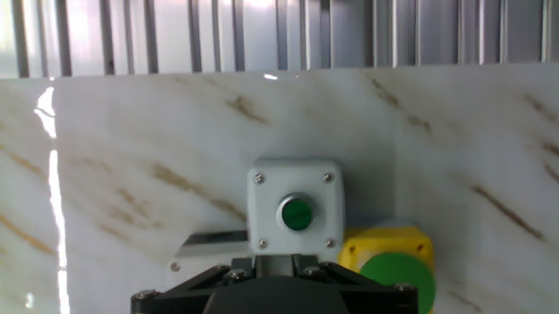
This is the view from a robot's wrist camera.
Query: I'm wondering whether the small green button located at (x=298, y=208) is less wide than 0.011 m.
Result: no
